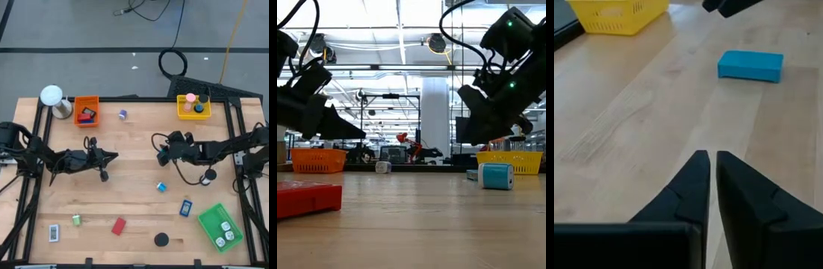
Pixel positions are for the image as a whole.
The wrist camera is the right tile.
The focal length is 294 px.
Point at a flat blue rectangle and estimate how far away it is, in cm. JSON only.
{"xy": [751, 66], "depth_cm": 28.8}
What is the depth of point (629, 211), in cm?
18.3
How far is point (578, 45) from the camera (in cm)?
42.7
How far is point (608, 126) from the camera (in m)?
0.26
